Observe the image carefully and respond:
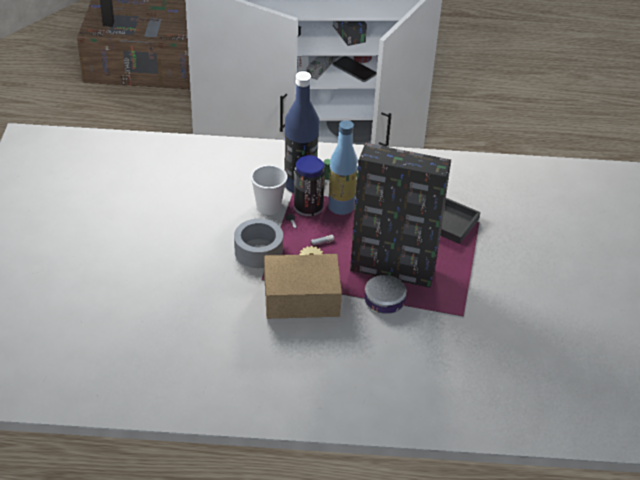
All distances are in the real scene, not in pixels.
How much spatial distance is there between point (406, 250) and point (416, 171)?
21.2 centimetres

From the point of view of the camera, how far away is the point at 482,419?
83.53 inches

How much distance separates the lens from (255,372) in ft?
7.17

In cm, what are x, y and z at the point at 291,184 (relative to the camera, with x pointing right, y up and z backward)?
(-6.5, 12.6, -255.3)

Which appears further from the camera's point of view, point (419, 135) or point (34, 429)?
point (419, 135)

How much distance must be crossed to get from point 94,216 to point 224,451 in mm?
918

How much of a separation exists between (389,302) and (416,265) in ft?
0.35

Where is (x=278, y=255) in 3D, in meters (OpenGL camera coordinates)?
(-0.086, -0.032, -2.320)

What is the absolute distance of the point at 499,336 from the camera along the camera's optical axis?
2275mm

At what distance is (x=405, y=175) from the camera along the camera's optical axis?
2.18 m

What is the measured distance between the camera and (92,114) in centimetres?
418.7

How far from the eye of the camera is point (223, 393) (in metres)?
2.15

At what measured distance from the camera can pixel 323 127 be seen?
4161 mm

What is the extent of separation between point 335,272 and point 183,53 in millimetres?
2133

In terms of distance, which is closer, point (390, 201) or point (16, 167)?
point (390, 201)

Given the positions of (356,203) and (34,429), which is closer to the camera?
(34,429)

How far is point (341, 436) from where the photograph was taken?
2.08 metres

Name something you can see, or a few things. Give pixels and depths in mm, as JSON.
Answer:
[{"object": "bottle", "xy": [343, 172], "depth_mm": 2436}]
